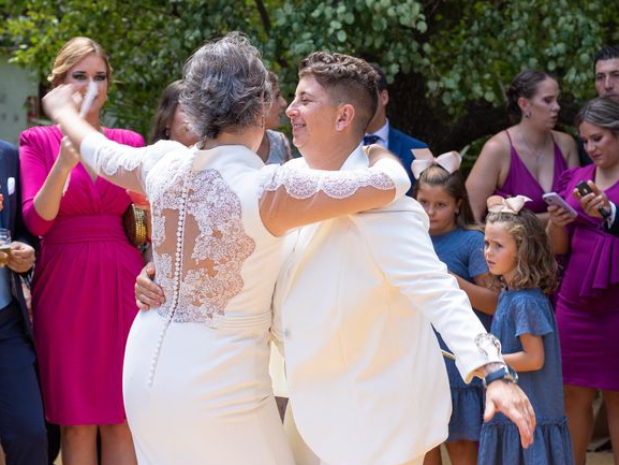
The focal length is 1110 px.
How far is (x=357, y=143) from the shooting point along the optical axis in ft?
13.0

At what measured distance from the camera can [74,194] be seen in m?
5.33

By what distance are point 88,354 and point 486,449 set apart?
1962mm

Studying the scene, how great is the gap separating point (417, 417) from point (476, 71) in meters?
5.09

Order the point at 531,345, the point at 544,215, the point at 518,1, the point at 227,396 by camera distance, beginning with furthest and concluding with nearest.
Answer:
the point at 518,1
the point at 544,215
the point at 531,345
the point at 227,396

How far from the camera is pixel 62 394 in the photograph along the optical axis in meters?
5.32

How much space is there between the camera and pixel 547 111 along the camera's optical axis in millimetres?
6606

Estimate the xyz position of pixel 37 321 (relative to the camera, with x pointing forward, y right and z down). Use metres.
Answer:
(5.39, -1.33, 0.43)

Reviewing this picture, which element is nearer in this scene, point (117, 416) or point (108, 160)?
point (108, 160)

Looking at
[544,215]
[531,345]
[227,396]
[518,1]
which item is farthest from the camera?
[518,1]

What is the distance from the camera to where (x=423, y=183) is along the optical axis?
5.64 m

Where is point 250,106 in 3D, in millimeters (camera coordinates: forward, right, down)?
(3728, -199, -422)

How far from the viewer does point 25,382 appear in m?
5.01

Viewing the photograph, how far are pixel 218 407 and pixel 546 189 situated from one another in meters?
3.42

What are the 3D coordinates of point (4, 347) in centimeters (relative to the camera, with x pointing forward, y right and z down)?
(503, -139, 52)

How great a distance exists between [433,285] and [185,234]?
852mm

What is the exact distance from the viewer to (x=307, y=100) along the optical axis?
154 inches

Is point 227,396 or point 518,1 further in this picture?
point 518,1

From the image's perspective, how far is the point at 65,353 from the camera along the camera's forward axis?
210 inches

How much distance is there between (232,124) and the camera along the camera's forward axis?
373 cm

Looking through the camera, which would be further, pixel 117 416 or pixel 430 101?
pixel 430 101

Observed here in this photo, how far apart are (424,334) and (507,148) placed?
9.92 ft

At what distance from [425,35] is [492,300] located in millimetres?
3639
